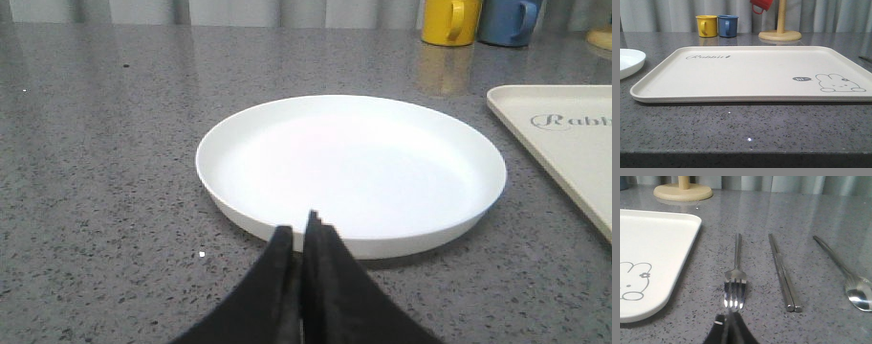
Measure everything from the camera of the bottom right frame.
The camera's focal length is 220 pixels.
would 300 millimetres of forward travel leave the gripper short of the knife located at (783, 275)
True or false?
false
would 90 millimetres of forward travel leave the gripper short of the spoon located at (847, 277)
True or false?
true
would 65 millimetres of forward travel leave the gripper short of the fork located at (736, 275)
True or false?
true
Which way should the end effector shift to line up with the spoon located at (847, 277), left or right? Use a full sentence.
In this image, the spoon located at (847, 277) sits on the gripper's right.
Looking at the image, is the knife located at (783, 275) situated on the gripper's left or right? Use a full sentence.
The knife located at (783, 275) lies to the gripper's right.
